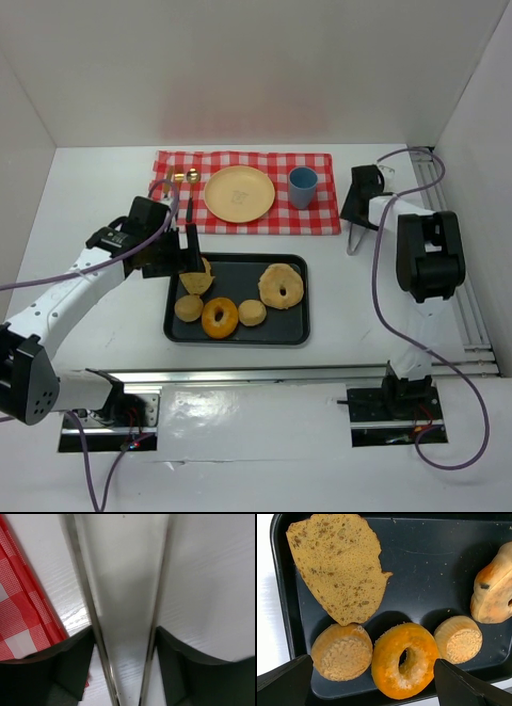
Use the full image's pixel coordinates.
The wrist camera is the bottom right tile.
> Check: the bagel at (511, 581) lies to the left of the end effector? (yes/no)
No
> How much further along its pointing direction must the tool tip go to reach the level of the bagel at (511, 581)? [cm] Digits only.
13.0
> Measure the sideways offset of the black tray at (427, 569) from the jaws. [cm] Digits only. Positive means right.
+6.0
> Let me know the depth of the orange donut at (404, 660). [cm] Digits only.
29.9
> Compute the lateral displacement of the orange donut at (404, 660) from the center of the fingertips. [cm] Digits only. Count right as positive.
+3.6
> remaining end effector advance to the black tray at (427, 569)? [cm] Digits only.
15.3
